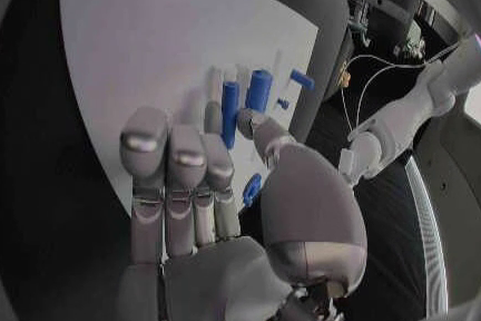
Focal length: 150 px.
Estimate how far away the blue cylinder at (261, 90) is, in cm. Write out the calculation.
Physical size: about 2.1 cm
Edge pixels: (249, 87), (269, 92)
Size in the image = sqrt((269 - 249)^2 + (92 - 87)^2) = 21 px
Distance from the camera = focal length * physical size / size in the image = 150 * 2.1 / 21 = 15.0 cm
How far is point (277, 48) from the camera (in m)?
0.184
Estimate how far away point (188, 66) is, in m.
0.109
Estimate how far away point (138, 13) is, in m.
0.064
